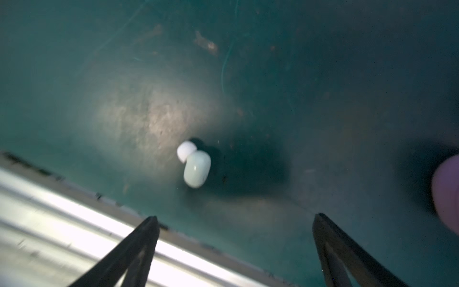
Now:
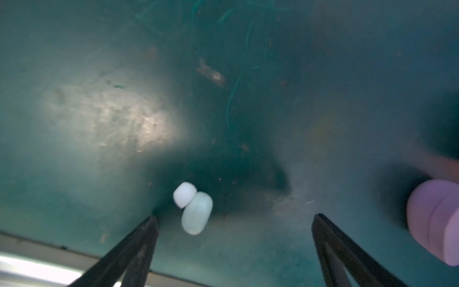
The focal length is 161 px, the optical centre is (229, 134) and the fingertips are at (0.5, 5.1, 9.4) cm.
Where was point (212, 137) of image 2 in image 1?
[210, 102]
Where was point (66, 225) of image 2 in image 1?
[98, 176]
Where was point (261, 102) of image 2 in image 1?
[253, 68]
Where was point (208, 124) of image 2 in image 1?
[205, 89]
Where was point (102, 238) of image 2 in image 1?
[124, 189]
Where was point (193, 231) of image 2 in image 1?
[193, 183]
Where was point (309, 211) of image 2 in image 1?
[310, 181]
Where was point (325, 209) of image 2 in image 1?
[328, 181]
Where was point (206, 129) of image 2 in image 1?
[204, 94]
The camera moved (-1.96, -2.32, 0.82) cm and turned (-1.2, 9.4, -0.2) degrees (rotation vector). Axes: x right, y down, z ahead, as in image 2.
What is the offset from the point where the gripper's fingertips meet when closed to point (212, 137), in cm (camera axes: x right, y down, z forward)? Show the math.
In image 1: (210, 102)
Lens distortion: small
Without the rotation = (210, 102) rotated by (1.2, -9.4, 0.2) degrees = (182, 97)
Shift in y = 97 - 137 = -40 px
Pixels from centre = 97 - 134 = -37 px
Depth = (focal length · move down - pixels from centre · move ahead) / shift = (161 · (-2.32) - (-37) · 0.82) / (-40) = (-373.52 - (-30.34)) / (-40) = -343.18 / (-40) = 8.6 cm
Right of the camera = (x - centre x) · depth / focal length = (212 - 229) · 8.6 / 161 = -0.9 cm
Down from the camera = (y - centre y) · depth / focal length = (137 - 134) · 8.6 / 161 = 0.2 cm
From the fingertips = (right, down, depth) - fingertips = (-0.9, 0.2, 8.6) - (0.5, 5.1, 9.4) = (-1.4, -4.9, -0.8) cm
Between the fingers? no
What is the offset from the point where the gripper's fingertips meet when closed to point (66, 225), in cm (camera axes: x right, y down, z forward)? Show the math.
In image 1: (98, 176)
Lens distortion: small
Without the rotation = (98, 176) rotated by (1.2, -9.4, 0.2) degrees = (48, 179)
Shift in y = 179 - 225 = -46 px
Pixels from centre = 179 - 134 = 45 px
Depth = (focal length · move down - pixels from centre · move ahead) / shift = (161 · (-2.32) - 45 · 0.82) / (-46) = (-373.52 - 36.9) / (-46) = -410.42 / (-46) = 8.9 cm
Right of the camera ≈ -9.1 cm
Down from the camera ≈ 4.8 cm
From the fingertips = (right, down, depth) - fingertips = (-9.1, 4.8, 8.9) - (0.5, 5.1, 9.4) = (-9.6, -0.3, -0.5) cm
Between the fingers? no
